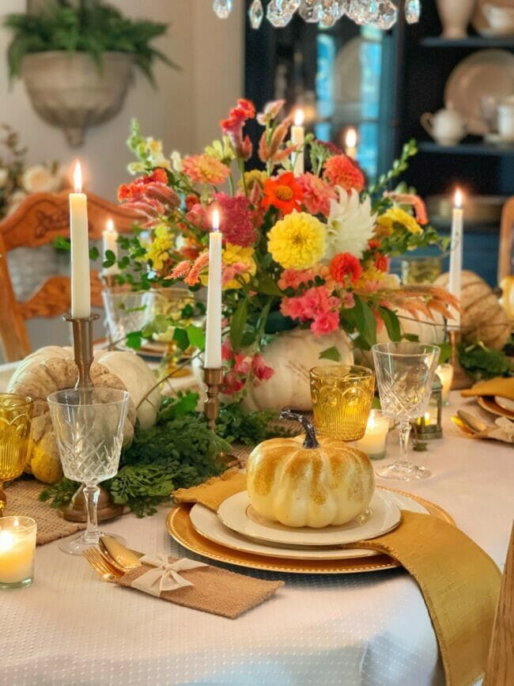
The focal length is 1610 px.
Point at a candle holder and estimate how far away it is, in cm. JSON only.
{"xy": [85, 388], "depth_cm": 196.4}
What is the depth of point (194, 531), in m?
1.909
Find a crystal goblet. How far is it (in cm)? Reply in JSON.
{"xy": [88, 446], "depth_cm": 185.9}
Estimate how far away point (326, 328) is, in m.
2.339
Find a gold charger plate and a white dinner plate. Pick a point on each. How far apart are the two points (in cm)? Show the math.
Gold charger plate: pixel (282, 564), depth ≈ 180.8 cm
White dinner plate: pixel (251, 546), depth ≈ 183.5 cm
Gap across the image ≈ 4.0 cm
Depth gap = 183.5 - 180.8 = 2.7 cm
Distance = sqrt(gap across the image^2 + depth gap^2) = sqrt(4.0^2 + 2.7^2) = 4.8 cm
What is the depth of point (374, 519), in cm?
190.7
